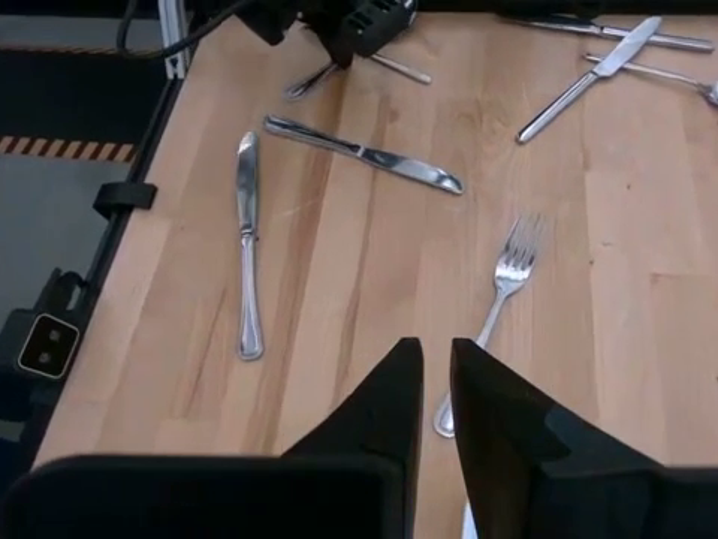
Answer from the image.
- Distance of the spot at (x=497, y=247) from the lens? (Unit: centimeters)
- approx. 40.6 centimeters
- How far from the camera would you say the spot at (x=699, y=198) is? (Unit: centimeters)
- approx. 39.9 centimeters
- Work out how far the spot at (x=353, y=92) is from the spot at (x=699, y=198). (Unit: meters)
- approx. 0.341 meters
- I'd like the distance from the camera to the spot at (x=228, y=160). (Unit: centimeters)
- approx. 48.6 centimeters
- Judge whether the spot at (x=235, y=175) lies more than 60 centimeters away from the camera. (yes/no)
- no
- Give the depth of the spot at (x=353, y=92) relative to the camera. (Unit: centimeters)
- approx. 50.3 centimeters
